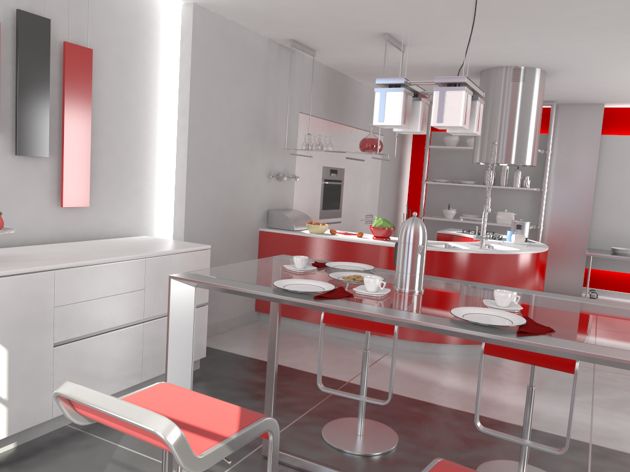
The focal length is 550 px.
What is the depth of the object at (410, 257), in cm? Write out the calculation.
Edge pixels: (414, 211), (407, 292)
Real size: about 29.6 cm
Size in pixels = sqrt((414 - 407)^2 + (292 - 211)^2) = 81 px
Distance = focal length * real size / size in pixels = 550 * 29.6 / 81 = 201.0 cm
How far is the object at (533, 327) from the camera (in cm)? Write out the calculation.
Edge pixels: (524, 317), (554, 331)
Real size: about 9.5 cm
Size in pixels = sqrt((554 - 524)^2 + (331 - 317)^2) = 33 px
Distance = focal length * real size / size in pixels = 550 * 9.5 / 33 = 158.3 cm
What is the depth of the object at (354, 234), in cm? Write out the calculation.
Edge pixels: (336, 232), (371, 235)
Real size: about 32.8 cm
Size in pixels = sqrt((371 - 336)^2 + (235 - 232)^2) = 35 px
Distance = focal length * real size / size in pixels = 550 * 32.8 / 35 = 515.4 cm
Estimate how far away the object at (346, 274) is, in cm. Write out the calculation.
Edge pixels: (330, 273), (371, 275)
Real size: about 16.0 cm
Size in pixels = sqrt((371 - 330)^2 + (275 - 273)^2) = 41 px
Distance = focal length * real size / size in pixels = 550 * 16.0 / 41 = 214.6 cm
